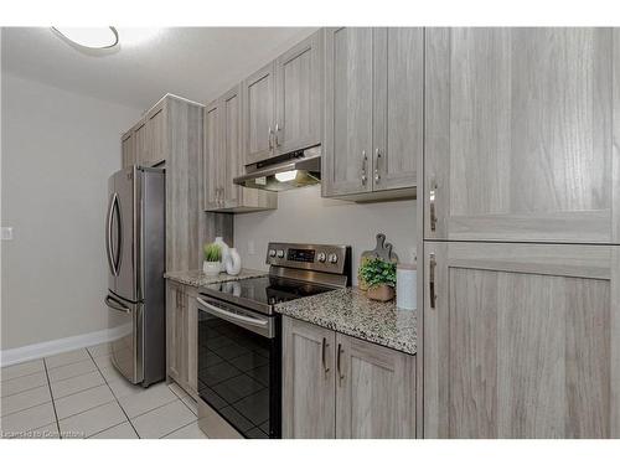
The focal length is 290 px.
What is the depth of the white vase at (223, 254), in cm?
234.2
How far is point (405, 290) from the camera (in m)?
1.302
